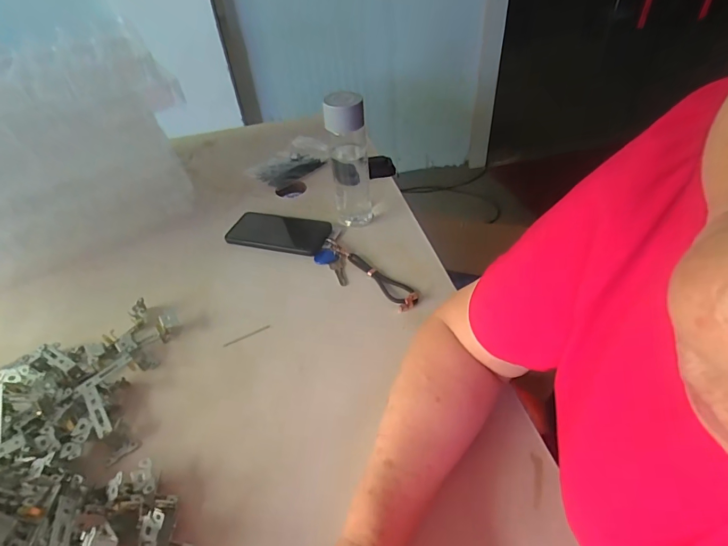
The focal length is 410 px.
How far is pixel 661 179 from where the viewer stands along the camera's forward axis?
0.21 meters

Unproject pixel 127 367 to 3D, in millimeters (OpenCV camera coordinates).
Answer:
(-287, 115, 495)

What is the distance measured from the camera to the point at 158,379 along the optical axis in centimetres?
48.8

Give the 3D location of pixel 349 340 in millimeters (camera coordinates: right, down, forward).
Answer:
(-17, 83, 504)

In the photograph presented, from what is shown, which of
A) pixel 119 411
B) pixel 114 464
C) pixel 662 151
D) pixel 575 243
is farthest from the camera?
pixel 119 411

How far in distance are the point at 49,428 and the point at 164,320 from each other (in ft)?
0.53

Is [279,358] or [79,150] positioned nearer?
[279,358]

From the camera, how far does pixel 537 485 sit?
36.8 cm

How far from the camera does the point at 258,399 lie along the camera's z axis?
0.45 metres

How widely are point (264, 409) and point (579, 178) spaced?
2208 millimetres

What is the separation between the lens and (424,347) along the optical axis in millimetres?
397

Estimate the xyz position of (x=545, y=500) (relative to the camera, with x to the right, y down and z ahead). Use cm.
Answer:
(15.9, 20.0, 35.8)

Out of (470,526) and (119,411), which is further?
(119,411)

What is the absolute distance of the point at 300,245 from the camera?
63.6cm

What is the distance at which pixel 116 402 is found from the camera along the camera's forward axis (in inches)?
18.16

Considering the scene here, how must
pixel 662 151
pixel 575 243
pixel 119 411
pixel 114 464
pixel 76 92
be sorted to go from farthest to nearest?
pixel 76 92 > pixel 119 411 > pixel 114 464 > pixel 575 243 > pixel 662 151

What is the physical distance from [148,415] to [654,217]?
19.43 inches

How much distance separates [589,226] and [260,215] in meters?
0.56

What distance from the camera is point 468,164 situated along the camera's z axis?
2.46 metres

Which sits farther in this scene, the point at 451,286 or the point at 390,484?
the point at 451,286

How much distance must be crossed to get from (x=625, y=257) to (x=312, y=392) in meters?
0.33

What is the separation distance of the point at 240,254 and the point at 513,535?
0.53 meters

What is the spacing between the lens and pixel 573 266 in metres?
0.26
